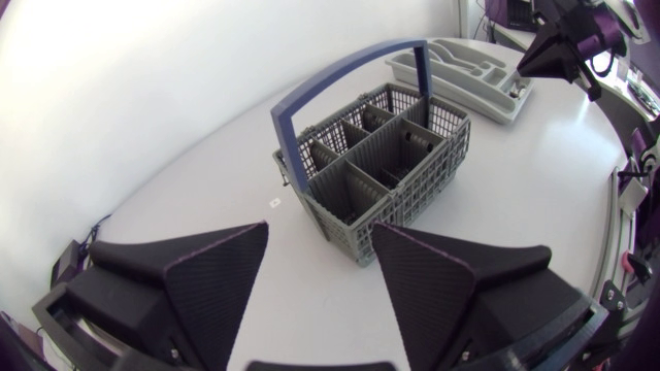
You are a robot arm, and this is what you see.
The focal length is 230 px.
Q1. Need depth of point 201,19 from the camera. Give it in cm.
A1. About 46.1 cm.

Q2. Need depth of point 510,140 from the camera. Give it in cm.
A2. About 34.0 cm.

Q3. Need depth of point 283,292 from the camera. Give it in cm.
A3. About 27.7 cm.

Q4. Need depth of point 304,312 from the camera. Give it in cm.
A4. About 25.1 cm.

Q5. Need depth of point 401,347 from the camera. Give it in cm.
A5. About 19.2 cm.

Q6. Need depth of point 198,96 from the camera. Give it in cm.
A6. About 56.6 cm.

